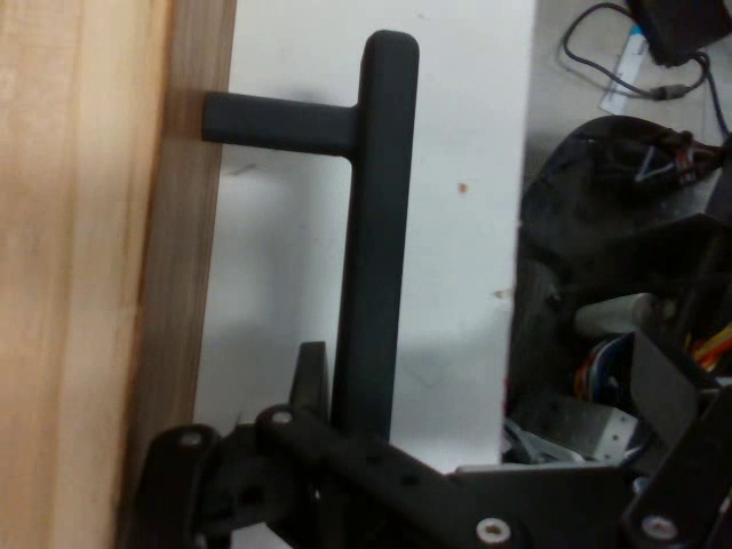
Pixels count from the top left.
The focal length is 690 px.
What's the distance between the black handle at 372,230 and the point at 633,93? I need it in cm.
79.6 centimetres

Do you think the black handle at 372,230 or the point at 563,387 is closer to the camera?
the black handle at 372,230

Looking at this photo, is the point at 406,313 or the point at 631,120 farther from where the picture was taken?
the point at 631,120

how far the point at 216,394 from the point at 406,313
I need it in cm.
7.0 centimetres

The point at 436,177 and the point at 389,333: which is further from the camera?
the point at 436,177

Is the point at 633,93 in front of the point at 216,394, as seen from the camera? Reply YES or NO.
NO

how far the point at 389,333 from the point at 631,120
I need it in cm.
62.6 centimetres

